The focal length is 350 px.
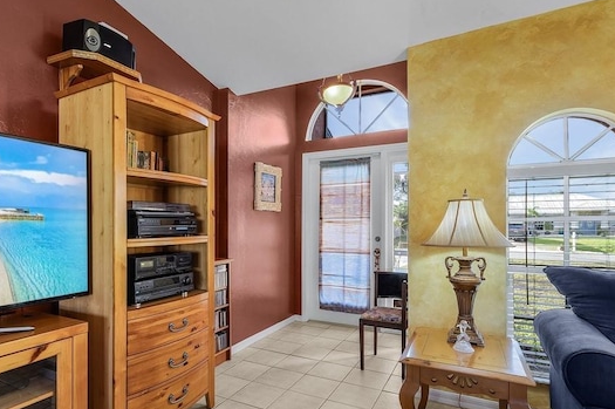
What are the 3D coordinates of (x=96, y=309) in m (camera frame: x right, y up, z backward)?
(-1.09, -0.54, -1.73)

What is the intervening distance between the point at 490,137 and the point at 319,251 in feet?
8.09

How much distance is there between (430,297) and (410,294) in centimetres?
13

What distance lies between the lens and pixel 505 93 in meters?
2.21

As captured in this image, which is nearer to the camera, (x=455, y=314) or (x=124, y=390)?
(x=124, y=390)

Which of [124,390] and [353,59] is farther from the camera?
[353,59]

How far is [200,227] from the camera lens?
91.7 inches

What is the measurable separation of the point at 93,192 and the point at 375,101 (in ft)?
10.2

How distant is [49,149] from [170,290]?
39.0 inches

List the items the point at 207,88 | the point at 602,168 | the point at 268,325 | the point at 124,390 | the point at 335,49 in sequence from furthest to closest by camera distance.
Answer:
the point at 268,325 → the point at 207,88 → the point at 335,49 → the point at 602,168 → the point at 124,390

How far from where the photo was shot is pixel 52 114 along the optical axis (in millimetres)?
1908

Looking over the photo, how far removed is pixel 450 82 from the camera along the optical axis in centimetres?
233

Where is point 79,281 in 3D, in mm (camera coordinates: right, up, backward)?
(-1151, -389, -1689)

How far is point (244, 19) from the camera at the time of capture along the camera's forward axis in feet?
7.55

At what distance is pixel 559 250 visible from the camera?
2192mm

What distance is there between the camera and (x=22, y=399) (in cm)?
135

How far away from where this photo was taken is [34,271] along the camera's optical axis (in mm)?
1505

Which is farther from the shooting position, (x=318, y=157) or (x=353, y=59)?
(x=318, y=157)

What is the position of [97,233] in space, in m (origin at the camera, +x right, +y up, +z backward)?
(-1.09, -0.15, -1.75)

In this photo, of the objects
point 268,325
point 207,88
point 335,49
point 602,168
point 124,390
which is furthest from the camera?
point 268,325

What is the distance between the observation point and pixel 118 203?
172cm

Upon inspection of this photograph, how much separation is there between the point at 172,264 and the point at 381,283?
78.7 inches

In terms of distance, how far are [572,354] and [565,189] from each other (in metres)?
1.13
